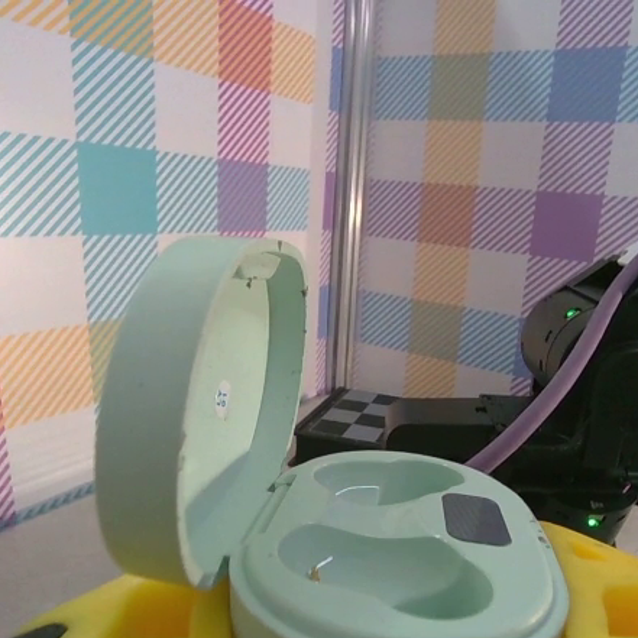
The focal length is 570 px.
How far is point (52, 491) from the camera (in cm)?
57.1
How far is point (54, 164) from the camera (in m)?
0.518
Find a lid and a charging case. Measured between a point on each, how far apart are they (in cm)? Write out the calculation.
Lid: at (220, 401), depth ~ 8.2 cm
Charging case: at (384, 570), depth ~ 7.0 cm
Offset across the image ~ 3.1 cm
Depth offset = 8.2 - 7.0 = 1.2 cm
Total distance = sqrt(offset across the image**2 + depth offset**2) = sqrt(3.1**2 + 1.2**2) = 3.3 cm
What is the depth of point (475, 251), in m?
0.830
